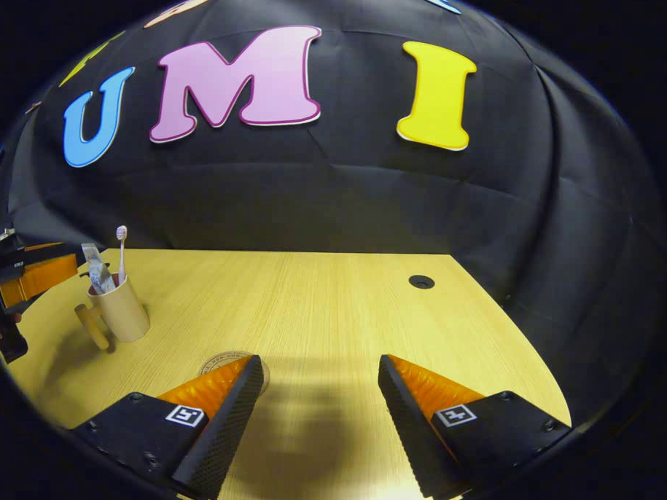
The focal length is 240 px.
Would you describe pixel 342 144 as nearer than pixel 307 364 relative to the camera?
No

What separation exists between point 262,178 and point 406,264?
381 mm

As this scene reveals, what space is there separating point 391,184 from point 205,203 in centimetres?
41.6

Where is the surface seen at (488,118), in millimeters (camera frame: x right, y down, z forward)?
(362, -345, 366)

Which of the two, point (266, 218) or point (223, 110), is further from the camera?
point (266, 218)

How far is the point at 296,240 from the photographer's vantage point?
0.550m

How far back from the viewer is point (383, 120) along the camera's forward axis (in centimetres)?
39.1

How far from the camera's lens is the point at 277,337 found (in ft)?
0.991

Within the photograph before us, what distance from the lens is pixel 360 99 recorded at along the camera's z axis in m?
0.366

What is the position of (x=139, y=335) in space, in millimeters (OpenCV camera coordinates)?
(-295, 146, 244)

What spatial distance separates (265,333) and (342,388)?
0.145 meters

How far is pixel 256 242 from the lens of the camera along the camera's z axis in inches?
21.67

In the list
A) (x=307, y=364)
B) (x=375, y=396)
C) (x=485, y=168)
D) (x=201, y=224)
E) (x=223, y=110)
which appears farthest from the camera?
(x=201, y=224)

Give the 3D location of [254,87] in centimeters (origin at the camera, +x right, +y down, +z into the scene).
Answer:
(-14.2, -35.6, 32.6)

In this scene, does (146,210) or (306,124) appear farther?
(146,210)

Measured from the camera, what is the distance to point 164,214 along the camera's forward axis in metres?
0.479

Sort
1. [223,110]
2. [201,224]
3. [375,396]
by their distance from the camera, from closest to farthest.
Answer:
1. [375,396]
2. [223,110]
3. [201,224]

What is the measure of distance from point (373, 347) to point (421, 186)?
38.2 centimetres

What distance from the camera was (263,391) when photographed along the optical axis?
0.695ft

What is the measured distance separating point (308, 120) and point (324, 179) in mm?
142

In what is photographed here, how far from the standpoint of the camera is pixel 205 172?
42.3 centimetres

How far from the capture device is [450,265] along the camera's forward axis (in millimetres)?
516

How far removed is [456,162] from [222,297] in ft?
1.881
